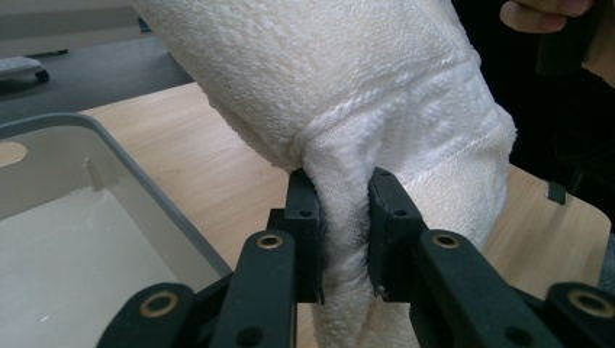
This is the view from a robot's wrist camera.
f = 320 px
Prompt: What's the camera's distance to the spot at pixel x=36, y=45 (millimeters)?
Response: It's about 1112 mm away.

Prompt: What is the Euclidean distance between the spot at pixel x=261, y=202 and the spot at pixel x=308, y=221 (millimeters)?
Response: Looks like 283 mm.

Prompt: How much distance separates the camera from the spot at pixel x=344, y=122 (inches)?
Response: That's 3.6 in.

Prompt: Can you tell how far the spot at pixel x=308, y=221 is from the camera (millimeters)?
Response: About 76 mm from the camera.

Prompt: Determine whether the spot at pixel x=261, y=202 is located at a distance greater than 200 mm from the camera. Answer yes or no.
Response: yes

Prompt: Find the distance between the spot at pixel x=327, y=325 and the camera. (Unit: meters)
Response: About 0.090 m from the camera.

